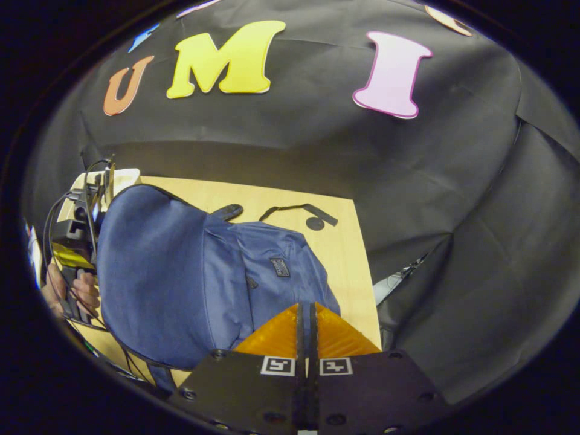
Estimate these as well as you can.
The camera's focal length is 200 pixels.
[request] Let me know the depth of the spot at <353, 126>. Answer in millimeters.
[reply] Approx. 454 millimeters.
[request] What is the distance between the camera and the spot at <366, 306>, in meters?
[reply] Approx. 0.393 meters.
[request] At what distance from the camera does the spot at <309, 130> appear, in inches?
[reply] Approx. 19.2 inches.
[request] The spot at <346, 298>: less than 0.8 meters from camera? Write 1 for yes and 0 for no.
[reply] 1
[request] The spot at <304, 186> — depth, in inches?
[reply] Approx. 26.3 inches.
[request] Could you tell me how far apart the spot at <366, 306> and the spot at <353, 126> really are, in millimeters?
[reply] Approx. 508 millimeters.
